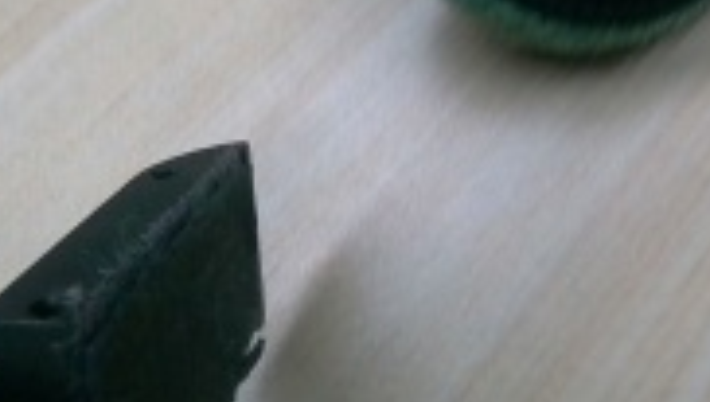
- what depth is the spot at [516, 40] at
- 12.0 cm
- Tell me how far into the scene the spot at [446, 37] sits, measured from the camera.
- 12.3 cm
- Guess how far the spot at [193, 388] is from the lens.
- 8.0 cm
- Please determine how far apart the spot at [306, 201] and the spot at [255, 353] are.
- 2.1 cm
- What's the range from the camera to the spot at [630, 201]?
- 10.9 cm
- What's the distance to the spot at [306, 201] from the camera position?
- 12.0 cm
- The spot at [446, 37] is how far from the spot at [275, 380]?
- 5.3 cm
